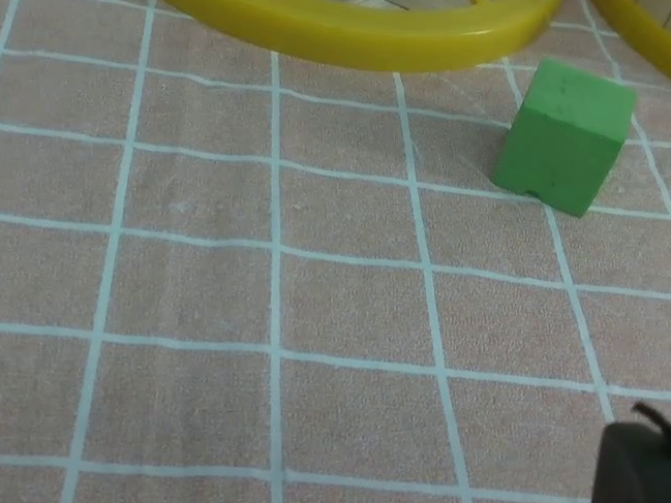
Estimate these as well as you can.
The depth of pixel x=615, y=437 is 4.4 in.
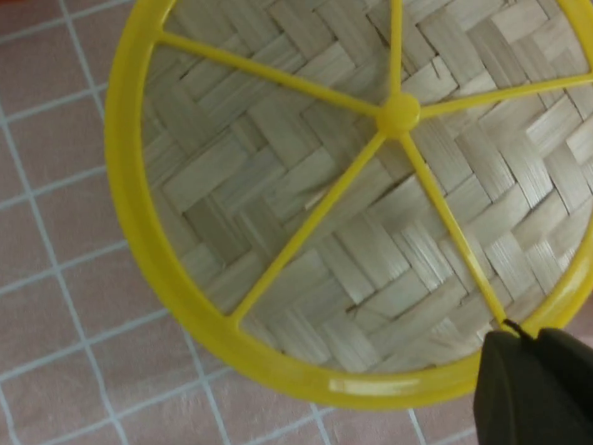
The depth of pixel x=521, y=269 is 8.7 in.
